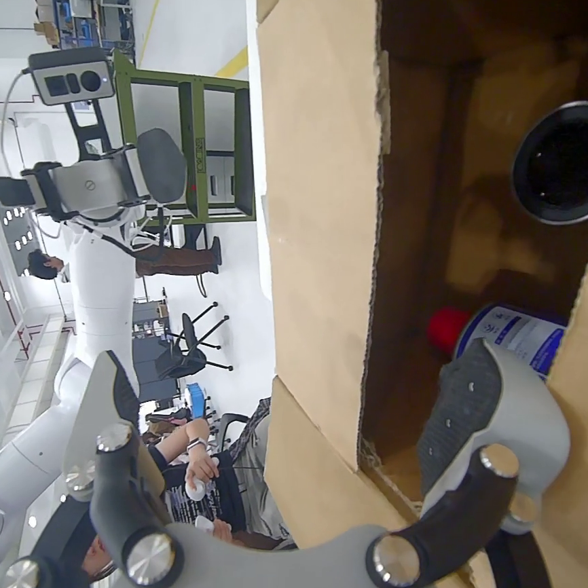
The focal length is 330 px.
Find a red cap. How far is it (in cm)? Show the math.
Pixel: (446, 326)
Edge pixels: (436, 346), (455, 307)
Apparent size = sqrt((455 - 436)^2 + (346 - 307)^2) = 43 px
Physical size: about 3.3 cm
Depth = focal length * physical size / apparent size = 330 * 3.3 / 43 = 25.3 cm
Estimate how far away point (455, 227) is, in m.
0.252
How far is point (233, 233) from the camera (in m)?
2.684
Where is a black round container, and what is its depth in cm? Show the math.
Pixel: (568, 163)
Edge pixels: (550, 224), (579, 101)
Apparent size = sqrt((579 - 550)^2 + (224 - 101)^2) = 126 px
Physical size: about 5.7 cm
Depth = focal length * physical size / apparent size = 330 * 5.7 / 126 = 14.9 cm
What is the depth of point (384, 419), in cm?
21.1
